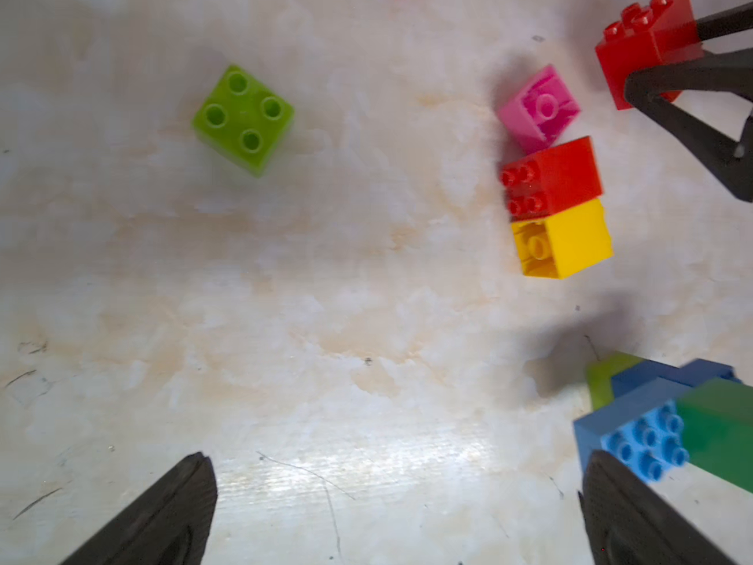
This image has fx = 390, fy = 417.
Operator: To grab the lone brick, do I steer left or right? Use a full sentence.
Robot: To center on the lone brick, the arm must translate left.
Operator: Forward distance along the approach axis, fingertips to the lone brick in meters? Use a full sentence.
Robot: The forward distance from the fingertips along the gripper's axis to the lone brick is 0.111 m.
